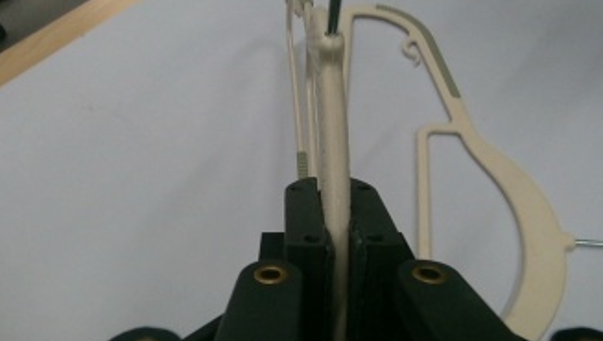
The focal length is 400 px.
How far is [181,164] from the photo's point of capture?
0.26 metres

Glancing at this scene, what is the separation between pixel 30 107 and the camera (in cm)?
31.7

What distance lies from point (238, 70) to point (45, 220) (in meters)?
0.17

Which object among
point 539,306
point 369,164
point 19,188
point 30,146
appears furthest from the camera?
point 30,146

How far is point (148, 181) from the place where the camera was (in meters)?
0.26

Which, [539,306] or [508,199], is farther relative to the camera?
[508,199]

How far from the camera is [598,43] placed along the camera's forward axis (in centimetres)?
28.7

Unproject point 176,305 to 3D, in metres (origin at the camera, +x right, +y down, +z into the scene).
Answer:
(-0.067, 0.071, 0.206)

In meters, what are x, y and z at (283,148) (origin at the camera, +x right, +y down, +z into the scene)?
(-0.012, -0.014, 0.263)

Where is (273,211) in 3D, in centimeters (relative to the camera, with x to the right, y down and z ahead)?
(-1.6, 2.4, 23.5)

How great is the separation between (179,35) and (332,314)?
0.33 m

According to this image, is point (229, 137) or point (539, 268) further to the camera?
point (229, 137)

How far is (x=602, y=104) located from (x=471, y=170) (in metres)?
0.10

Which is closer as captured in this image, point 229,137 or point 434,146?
point 434,146

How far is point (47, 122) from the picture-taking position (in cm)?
30.5

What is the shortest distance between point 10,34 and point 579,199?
1915 mm

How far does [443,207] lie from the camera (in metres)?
0.22

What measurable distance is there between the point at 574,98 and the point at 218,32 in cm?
27.0

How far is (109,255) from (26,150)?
12.8 centimetres

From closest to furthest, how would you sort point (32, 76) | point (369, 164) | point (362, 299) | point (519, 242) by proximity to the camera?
1. point (362, 299)
2. point (519, 242)
3. point (369, 164)
4. point (32, 76)

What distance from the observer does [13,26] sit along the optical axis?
1.56 metres

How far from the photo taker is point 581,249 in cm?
20.2

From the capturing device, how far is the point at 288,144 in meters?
0.26
